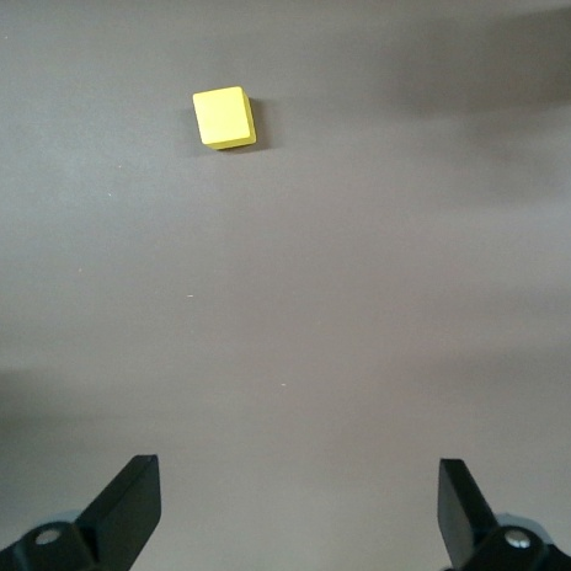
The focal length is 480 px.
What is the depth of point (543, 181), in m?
0.53
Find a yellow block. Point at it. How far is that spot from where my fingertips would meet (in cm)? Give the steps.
Where the fingertips would meet: pixel (304, 470), depth: about 16.4 cm
Yellow block: pixel (224, 113), depth: about 47.0 cm
Ahead = object depth - fingertip depth = 47.0 - 16.4 = 30.6 cm
Right of the fingertips: about -9.9 cm
Down from the fingertips: about -24.2 cm
Distance = sqrt(ahead^2 + right^2 + down^2) = sqrt(30.6^2 + (-9.9)^2 + (-24.2)^2) = 40.2 cm
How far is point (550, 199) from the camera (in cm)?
53.3
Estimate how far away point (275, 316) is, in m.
0.56
